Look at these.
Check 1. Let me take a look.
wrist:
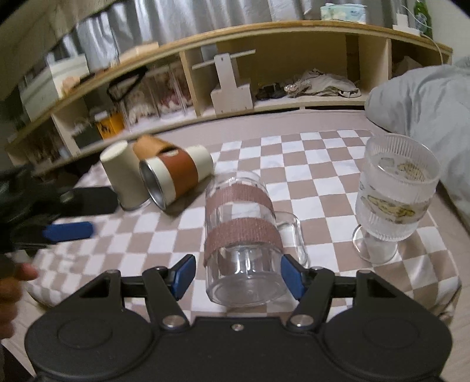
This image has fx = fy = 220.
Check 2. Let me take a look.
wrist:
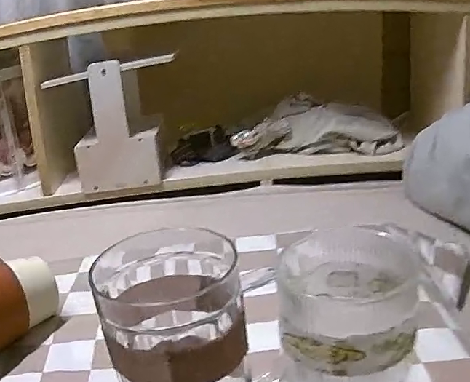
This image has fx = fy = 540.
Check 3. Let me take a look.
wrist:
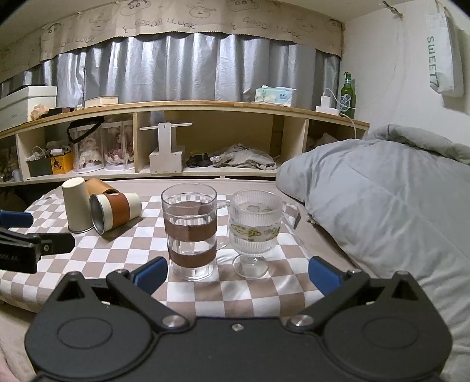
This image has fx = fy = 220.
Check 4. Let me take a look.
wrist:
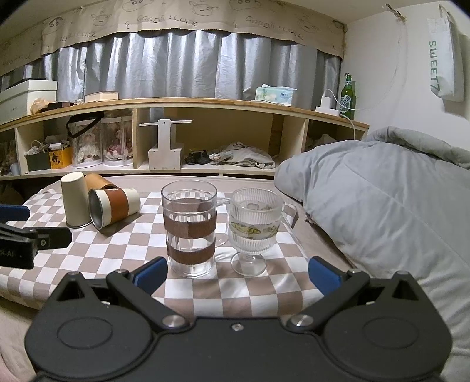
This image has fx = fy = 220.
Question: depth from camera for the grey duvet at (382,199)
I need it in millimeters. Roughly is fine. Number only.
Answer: 426

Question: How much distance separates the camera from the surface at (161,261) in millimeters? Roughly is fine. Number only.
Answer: 121

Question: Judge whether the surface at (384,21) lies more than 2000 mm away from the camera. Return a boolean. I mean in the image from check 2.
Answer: false

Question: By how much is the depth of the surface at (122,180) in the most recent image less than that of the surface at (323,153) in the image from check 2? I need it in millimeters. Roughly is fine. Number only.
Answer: 177

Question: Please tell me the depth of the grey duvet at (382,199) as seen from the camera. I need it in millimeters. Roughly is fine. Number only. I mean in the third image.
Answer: 423

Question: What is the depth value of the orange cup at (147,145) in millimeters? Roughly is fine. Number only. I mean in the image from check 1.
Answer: 374

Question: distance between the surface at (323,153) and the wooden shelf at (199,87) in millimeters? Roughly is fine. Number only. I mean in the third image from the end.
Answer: 296

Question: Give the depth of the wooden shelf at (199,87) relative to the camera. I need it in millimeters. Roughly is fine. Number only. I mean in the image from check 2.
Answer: 1058

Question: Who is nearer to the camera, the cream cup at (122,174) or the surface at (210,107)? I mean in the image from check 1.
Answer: cream cup at (122,174)

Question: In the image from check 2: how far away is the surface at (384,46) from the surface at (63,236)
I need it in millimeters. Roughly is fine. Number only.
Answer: 727

